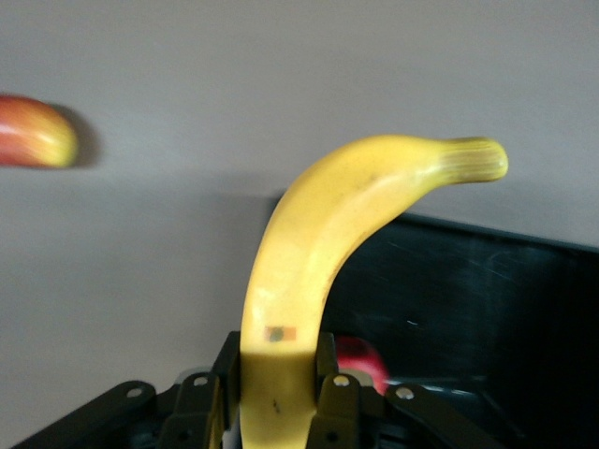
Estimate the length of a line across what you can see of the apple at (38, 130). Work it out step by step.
Real size ≈ 5.9 cm
Endpoints: (38, 101), (38, 166)
Size in pixels = 166 − 101 = 65 px
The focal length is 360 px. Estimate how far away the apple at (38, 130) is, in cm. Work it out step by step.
Distance = focal length × real size / size in pixels = 360 × 5.9 / 65 = 32.7 cm
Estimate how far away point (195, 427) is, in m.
0.088
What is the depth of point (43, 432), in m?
0.092
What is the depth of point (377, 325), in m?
0.383
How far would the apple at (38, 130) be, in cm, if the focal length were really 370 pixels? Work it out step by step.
Distance = focal length × real size / size in pixels = 370 × 5.9 / 65 = 33.6 cm
